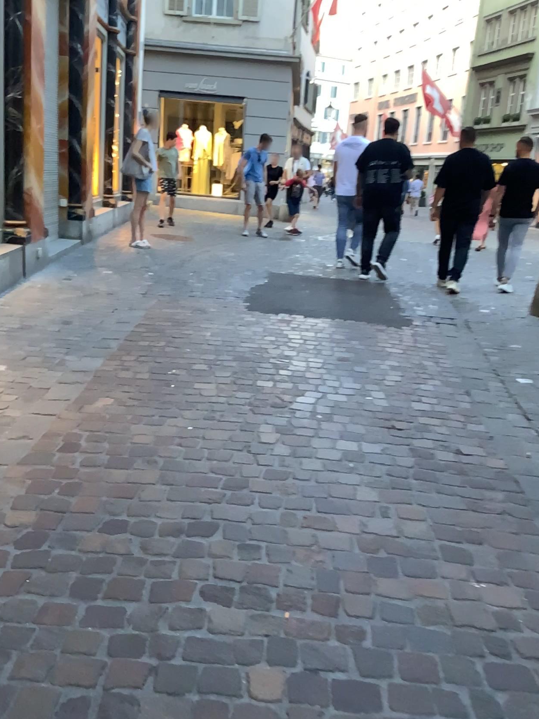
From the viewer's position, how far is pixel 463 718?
5.24 feet

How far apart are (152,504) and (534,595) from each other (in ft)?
4.17

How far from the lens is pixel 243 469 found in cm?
277

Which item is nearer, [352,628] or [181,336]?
[352,628]

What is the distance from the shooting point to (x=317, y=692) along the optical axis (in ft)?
5.38

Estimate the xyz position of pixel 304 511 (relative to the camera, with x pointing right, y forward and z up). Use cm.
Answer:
(12, 247, -54)

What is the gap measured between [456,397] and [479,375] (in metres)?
0.58

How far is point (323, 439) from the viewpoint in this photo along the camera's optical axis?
3.12m

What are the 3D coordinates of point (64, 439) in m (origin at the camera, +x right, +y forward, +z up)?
(-0.87, 2.95, -0.34)

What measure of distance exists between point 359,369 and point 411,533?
6.29ft

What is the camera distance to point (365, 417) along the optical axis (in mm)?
3431

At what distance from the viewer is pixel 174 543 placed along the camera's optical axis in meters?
2.21

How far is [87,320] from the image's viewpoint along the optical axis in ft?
16.2

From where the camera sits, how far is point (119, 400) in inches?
135

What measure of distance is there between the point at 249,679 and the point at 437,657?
491mm

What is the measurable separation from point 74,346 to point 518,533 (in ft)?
9.41

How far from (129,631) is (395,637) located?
70 centimetres

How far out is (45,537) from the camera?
221 cm

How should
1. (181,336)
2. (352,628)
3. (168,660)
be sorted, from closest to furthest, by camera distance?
(168,660) < (352,628) < (181,336)

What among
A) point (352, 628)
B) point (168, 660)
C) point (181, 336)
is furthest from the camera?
point (181, 336)

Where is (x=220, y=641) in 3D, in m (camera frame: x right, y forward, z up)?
(-0.13, 1.79, -0.72)

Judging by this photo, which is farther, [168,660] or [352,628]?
[352,628]
